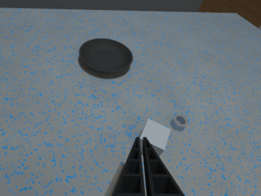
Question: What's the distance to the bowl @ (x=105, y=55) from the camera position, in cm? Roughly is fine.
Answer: The bowl @ (x=105, y=55) sits about 29 cm away.

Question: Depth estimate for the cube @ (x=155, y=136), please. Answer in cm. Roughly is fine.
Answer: 18 cm or so.

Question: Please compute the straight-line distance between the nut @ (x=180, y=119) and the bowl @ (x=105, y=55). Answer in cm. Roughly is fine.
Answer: roughly 16 cm

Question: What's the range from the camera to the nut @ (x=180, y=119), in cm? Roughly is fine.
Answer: I'd estimate 23 cm.

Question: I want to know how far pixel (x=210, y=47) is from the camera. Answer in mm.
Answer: Around 389 mm.

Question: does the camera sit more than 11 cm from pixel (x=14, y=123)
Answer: Yes

